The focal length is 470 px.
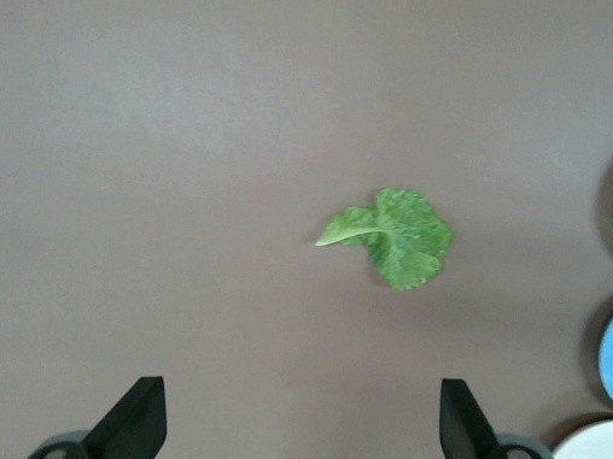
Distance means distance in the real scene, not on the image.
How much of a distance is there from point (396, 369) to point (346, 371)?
68 mm

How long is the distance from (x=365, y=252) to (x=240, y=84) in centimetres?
26.9

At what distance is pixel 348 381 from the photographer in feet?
2.118

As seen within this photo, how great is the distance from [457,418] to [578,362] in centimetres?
61.7

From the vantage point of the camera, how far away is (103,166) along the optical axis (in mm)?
621

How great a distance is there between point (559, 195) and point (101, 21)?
62.6cm

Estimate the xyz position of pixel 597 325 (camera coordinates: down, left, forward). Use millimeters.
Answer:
(132, -400, 616)

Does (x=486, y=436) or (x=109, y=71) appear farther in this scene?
(x=109, y=71)

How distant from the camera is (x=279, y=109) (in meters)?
0.599

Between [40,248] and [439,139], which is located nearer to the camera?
[439,139]

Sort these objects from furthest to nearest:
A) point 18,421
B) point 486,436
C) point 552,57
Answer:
point 18,421 > point 552,57 > point 486,436

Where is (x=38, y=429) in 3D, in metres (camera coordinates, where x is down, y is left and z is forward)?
(0.284, 0.380, 0.680)

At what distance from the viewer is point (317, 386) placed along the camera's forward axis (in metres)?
0.649

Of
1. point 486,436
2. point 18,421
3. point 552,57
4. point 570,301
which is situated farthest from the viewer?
point 18,421

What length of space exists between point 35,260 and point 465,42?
0.631 meters

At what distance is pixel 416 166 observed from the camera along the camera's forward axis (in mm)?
600

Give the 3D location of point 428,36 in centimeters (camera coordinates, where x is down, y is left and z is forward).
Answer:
(-24.2, -15.4, 57.7)

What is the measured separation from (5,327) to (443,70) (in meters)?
0.680

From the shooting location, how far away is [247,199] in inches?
24.30

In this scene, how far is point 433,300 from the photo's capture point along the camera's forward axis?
62.3 cm

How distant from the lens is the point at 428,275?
0.599 metres

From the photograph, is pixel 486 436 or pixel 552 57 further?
pixel 552 57

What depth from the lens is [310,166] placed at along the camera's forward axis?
23.91 inches
